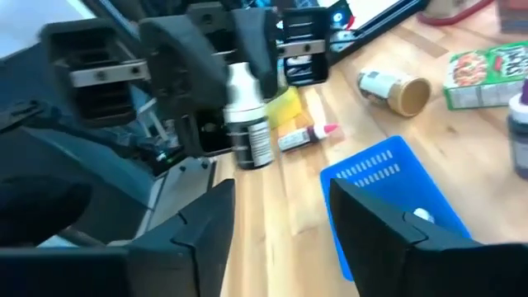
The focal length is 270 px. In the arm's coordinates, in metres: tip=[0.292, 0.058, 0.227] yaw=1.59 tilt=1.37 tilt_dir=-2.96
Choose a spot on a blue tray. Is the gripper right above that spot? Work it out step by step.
Blue tray: pixel (384, 169)
Going straight down, the gripper lands: below the image
Offset right in the image ≈ 0.026 m
Offset up in the image ≈ 0.193 m
Image right, in the arm's axes = (cos(yaw), sin(yaw)) = (cos(1.59), sin(1.59)) = (-0.019, 1.000)
Image up, in the arm's axes = (-sin(yaw), cos(yaw)) = (-1.000, -0.019)
Move = offset right · image right + offset up · image up = 0.026 · (-0.019, 1.000) + 0.193 · (-1.000, -0.019) = (-0.193, 0.022) m
Goal = tip + move = (0.292, 0.058) + (-0.193, 0.022) = (0.099, 0.080) m
Distance to move = √((-0.193)² + 0.022²) = 0.194 m
Lined up (within 0.02 m)? 0.194 ≥ 0.02, so no
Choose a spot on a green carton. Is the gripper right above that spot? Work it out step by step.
Green carton: pixel (487, 73)
Going straight down, the gripper lands: below the image
Offset right in the image ≈ 0.190 m
Offset up in the image ≈ 0.245 m
Image right, in the arm's axes = (cos(yaw), sin(yaw)) = (cos(1.59), sin(1.59)) = (-0.019, 1.000)
Image up, in the arm's axes = (-sin(yaw), cos(yaw)) = (-1.000, -0.019)
Move = offset right · image right + offset up · image up = 0.190 · (-0.019, 1.000) + 0.245 · (-1.000, -0.019) = (-0.249, 0.185) m
Goal = tip + move = (0.292, 0.058) + (-0.249, 0.185) = (0.043, 0.243) m
Distance to move = √((-0.249)² + 0.185²) = 0.310 m
Lined up (within 0.02 m)? 0.310 ≥ 0.02, so no
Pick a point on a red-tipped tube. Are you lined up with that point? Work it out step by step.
Red-tipped tube: pixel (308, 135)
Going straight down, the gripper lands: below the image
Offset right in the image ≈ -0.060 m
Offset up in the image ≈ 0.337 m
Image right, in the arm's axes = (cos(yaw), sin(yaw)) = (cos(1.59), sin(1.59)) = (-0.019, 1.000)
Image up, in the arm's axes = (-sin(yaw), cos(yaw)) = (-1.000, -0.019)
Move = offset right · image right + offset up · image up = -0.060 · (-0.019, 1.000) + 0.337 · (-1.000, -0.019) = (-0.336, -0.066) m
Goal = tip + move = (0.292, 0.058) + (-0.336, -0.066) = (-0.044, -0.008) m
Distance to move = √((-0.336)² + (-0.066)²) = 0.342 m
Lined up (within 0.02 m)? 0.342 ≥ 0.02, so no
